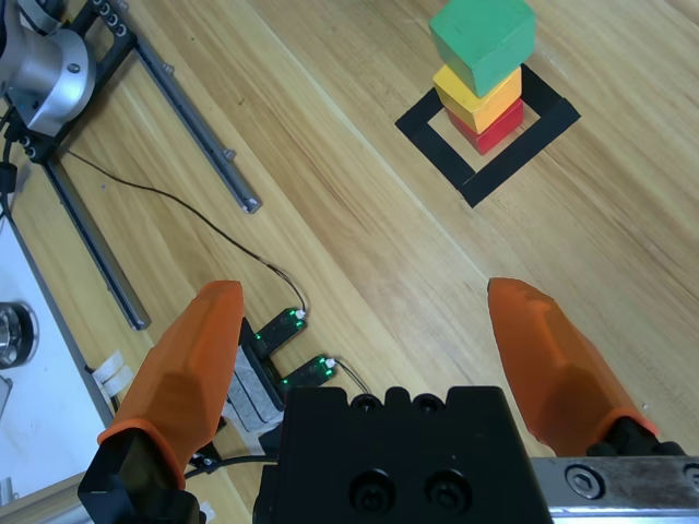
[INFO] farther from lens, the spot at (x=97, y=190) or the spot at (x=470, y=138): the spot at (x=97, y=190)
[INFO] line length the spot at (x=496, y=471) to the spot at (x=470, y=138): 0.300m
[INFO] closest to lens, the spot at (x=583, y=199) or the spot at (x=164, y=212): the spot at (x=583, y=199)
[INFO] distance from camera to the spot at (x=468, y=236): 0.345m
